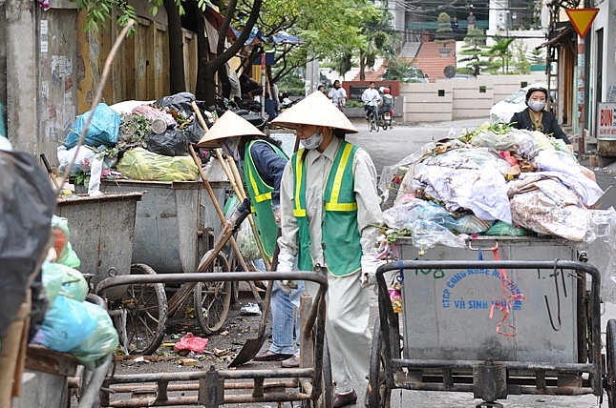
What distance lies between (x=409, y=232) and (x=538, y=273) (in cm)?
67

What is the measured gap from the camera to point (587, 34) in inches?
1775

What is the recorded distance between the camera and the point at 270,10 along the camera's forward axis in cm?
3907

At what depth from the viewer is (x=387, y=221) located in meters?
8.47

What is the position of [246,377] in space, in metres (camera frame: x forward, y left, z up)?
(7.36, 0.26, -0.73)

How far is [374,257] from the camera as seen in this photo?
935 cm

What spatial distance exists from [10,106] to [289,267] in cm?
692

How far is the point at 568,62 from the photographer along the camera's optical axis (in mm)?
56530

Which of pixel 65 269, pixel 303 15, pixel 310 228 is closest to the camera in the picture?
pixel 65 269

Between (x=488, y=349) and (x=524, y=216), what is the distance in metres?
0.65

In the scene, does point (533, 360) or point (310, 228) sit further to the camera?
point (310, 228)

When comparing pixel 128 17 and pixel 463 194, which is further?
pixel 128 17

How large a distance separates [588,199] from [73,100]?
1089 centimetres

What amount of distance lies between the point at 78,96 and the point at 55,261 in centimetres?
1368

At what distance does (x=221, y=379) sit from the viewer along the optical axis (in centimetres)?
738

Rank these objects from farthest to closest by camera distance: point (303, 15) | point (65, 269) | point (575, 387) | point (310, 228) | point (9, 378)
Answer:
point (303, 15) > point (310, 228) > point (575, 387) > point (65, 269) > point (9, 378)

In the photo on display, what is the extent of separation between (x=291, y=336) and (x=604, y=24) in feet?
96.7

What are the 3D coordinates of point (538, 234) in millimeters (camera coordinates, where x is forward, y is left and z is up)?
(8150, -1066, -144)

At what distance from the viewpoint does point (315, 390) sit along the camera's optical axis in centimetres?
748

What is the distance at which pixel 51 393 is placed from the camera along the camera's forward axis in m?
5.24

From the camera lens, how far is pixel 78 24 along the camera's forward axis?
19.1m

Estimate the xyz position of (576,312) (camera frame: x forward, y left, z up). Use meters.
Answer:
(8.03, -1.23, -0.49)

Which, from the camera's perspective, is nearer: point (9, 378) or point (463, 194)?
point (9, 378)
